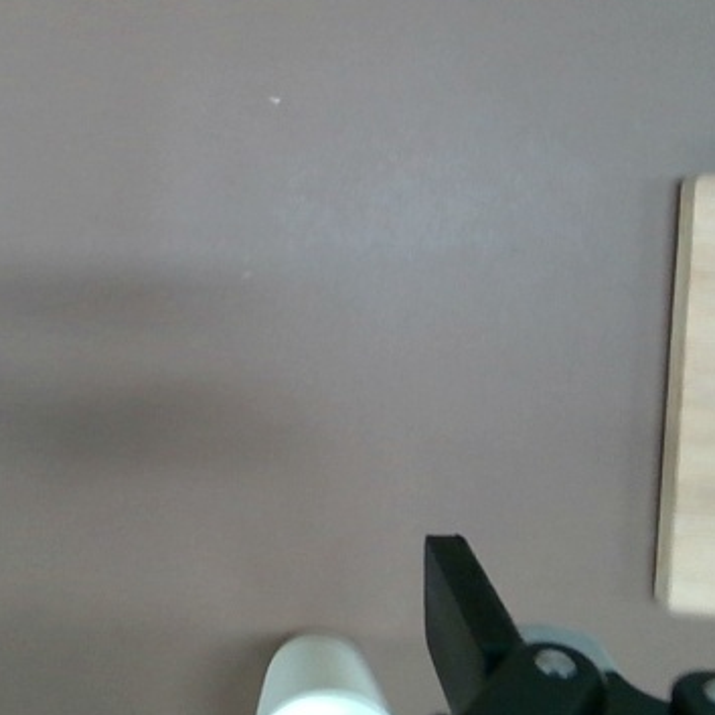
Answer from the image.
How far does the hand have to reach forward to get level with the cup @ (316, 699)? 185mm
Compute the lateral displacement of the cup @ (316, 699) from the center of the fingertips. Right: 46mm
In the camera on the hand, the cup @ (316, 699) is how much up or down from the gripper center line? Down: 168mm
